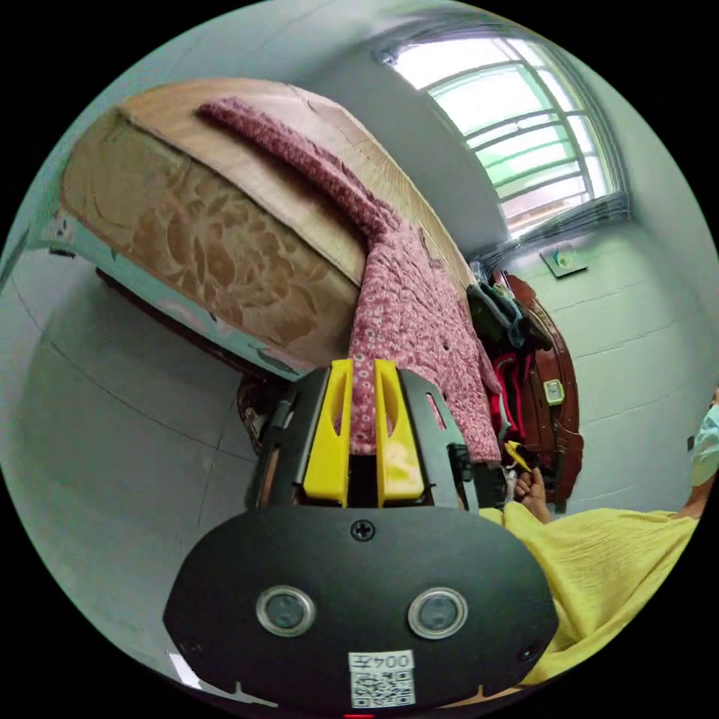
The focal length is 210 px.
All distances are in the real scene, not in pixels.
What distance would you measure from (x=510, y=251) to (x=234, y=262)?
3104mm

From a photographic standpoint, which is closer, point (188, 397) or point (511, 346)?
point (188, 397)

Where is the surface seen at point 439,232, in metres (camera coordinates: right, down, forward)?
(0.522, -0.911, 1.213)

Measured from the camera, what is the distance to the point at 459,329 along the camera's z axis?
0.626m

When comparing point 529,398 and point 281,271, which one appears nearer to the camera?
point 281,271

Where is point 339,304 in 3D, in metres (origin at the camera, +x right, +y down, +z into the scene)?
(-0.037, -0.103, 0.339)

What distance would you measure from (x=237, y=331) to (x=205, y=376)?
441 mm

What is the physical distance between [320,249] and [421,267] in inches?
12.00

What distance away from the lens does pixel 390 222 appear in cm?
43.4

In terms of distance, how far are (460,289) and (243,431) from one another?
4.046ft

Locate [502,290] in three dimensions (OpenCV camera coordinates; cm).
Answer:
(116.1, -63.0, 146.2)

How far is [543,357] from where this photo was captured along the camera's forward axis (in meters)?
1.410

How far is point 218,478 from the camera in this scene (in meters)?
0.557

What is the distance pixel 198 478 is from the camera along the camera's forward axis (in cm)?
51.1

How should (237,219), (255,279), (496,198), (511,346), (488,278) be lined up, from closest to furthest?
(237,219), (255,279), (511,346), (496,198), (488,278)

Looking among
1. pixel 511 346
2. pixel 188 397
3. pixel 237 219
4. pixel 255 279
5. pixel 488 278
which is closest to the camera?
pixel 237 219

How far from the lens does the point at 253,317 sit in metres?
0.318

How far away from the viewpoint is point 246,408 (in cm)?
67.4

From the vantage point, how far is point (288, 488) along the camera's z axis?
61mm

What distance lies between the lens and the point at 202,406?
596mm

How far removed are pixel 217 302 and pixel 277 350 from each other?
5.65 inches

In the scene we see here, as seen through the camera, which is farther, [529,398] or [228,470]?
[529,398]

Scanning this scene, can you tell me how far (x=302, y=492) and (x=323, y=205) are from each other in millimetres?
431
